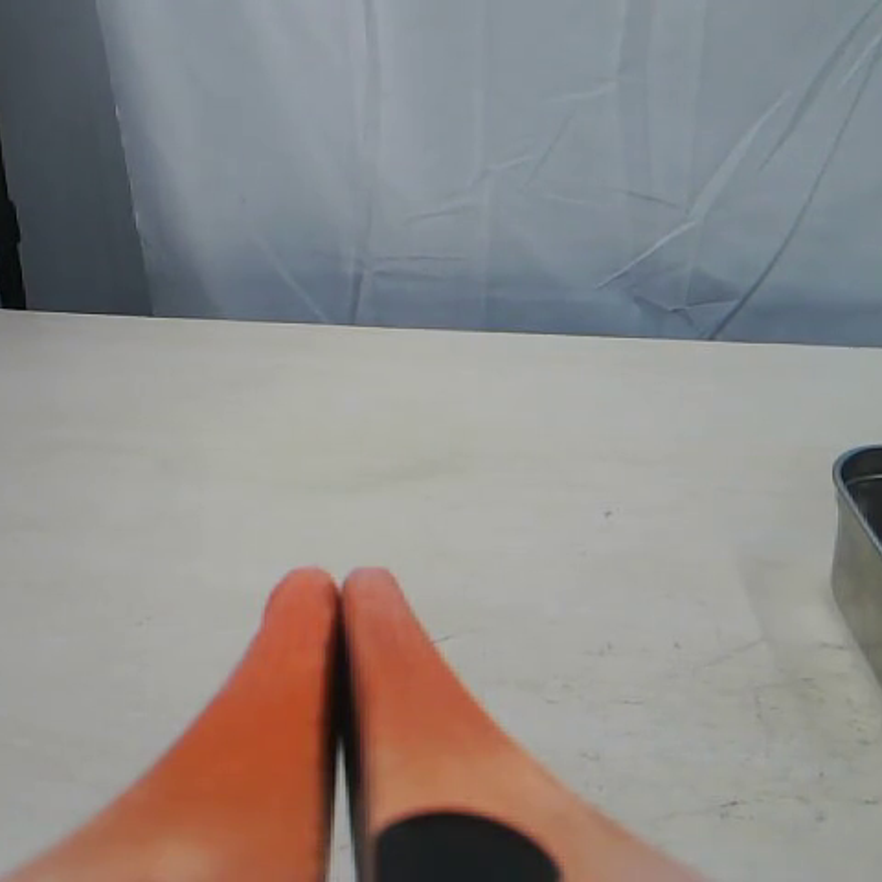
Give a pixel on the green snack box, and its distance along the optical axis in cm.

No green snack box in view

